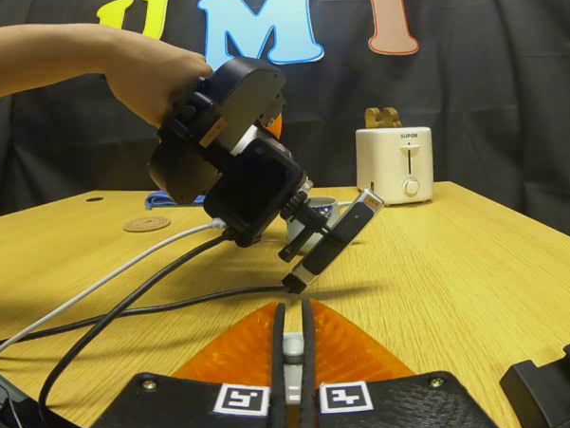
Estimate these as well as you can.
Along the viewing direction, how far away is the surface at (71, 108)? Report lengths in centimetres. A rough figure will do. 71 cm.
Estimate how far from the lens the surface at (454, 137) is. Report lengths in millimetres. 712 mm.
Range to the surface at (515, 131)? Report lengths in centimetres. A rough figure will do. 58 cm.
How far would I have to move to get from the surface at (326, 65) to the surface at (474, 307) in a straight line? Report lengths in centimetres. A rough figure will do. 71 cm.
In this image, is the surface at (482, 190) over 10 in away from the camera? Yep.
